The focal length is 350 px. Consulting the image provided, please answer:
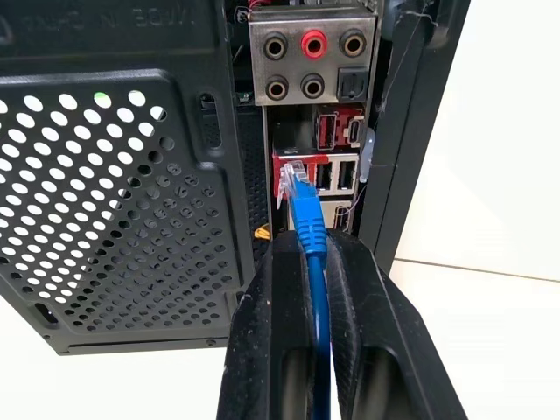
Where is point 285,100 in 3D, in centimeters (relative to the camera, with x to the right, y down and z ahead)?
(0.3, -3.6, 11.2)

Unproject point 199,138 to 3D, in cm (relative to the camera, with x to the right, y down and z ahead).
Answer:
(-2.6, -2.5, 11.8)

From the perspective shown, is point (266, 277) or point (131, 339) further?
point (131, 339)

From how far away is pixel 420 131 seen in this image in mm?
121

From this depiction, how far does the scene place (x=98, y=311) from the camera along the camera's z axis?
0.565 ft

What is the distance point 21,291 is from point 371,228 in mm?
161

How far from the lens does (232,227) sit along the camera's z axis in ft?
0.481

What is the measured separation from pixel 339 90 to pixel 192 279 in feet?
0.355

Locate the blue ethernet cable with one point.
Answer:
[308,220]

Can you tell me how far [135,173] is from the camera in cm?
12.2

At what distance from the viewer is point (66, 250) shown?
0.144m

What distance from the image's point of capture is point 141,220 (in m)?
0.137

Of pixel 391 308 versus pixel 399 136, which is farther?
pixel 399 136

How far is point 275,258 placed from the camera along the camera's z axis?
76mm

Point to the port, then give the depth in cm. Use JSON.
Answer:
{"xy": [282, 165], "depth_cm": 13.0}

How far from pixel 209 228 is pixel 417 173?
8.6 centimetres

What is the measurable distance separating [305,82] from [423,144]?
49mm

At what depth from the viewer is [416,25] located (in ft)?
0.327

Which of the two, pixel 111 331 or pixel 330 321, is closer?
pixel 330 321
